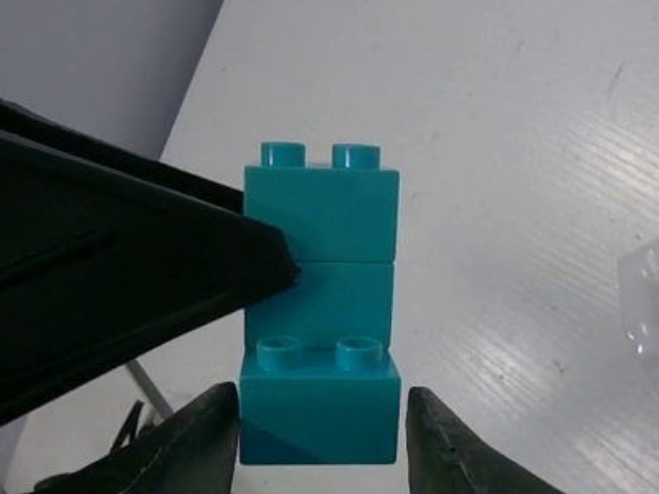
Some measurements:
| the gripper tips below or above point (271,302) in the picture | below |
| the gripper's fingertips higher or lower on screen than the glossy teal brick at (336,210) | lower |
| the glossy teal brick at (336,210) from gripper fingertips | 4.4 cm |
